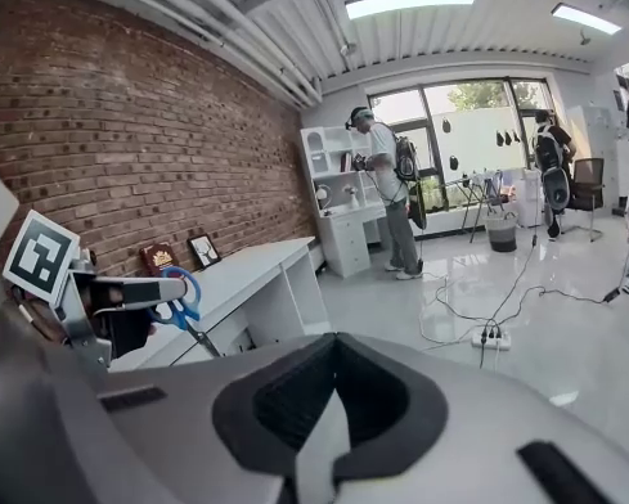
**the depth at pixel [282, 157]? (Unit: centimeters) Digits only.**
228.4

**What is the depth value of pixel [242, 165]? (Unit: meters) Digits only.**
1.623

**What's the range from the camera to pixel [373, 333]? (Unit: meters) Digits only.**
1.274

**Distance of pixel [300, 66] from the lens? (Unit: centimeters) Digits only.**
207.1

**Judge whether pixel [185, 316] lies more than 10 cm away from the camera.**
Yes.

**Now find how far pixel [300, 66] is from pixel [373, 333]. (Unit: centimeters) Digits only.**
334.9

